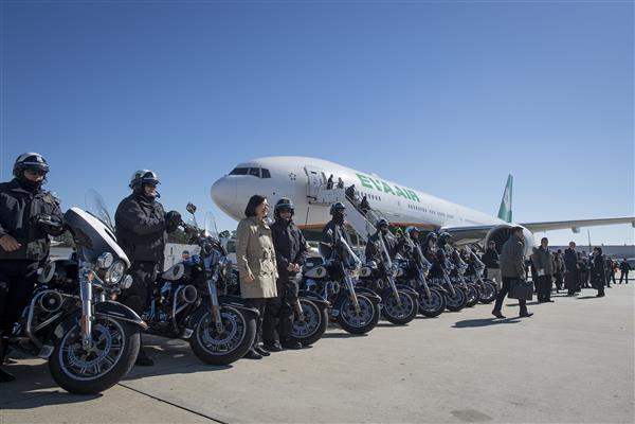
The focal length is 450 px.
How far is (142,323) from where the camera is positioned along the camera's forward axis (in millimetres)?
3346

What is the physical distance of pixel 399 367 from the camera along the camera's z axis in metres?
4.29

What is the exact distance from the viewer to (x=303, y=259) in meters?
5.57

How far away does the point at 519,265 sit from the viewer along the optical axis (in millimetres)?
8414

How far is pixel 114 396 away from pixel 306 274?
3441 mm

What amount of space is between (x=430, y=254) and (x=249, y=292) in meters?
5.83

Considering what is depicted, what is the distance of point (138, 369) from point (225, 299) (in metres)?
1.00

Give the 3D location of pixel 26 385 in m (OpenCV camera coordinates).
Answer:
(-2.30, 1.37, 3.59)

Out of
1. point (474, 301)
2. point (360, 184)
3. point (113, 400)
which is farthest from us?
point (360, 184)

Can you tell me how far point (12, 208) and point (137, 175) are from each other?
1.25m

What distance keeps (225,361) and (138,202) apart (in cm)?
186

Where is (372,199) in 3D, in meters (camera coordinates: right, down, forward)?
(2.18, -0.49, 18.11)

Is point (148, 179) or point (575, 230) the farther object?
point (575, 230)

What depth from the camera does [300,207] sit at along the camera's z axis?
15242 millimetres

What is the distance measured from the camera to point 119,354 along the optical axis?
3246mm

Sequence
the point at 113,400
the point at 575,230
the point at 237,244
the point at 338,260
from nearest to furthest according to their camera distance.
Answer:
the point at 113,400 < the point at 237,244 < the point at 338,260 < the point at 575,230

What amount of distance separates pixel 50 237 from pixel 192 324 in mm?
1522

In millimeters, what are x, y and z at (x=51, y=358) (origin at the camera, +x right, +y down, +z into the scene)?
(-1875, 1032, 3193)

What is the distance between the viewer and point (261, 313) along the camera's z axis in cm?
479

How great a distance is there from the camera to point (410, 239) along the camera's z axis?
30.6 ft

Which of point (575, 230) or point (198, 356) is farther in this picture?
point (575, 230)

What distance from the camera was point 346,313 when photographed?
20.4 feet

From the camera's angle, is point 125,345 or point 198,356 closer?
point 125,345
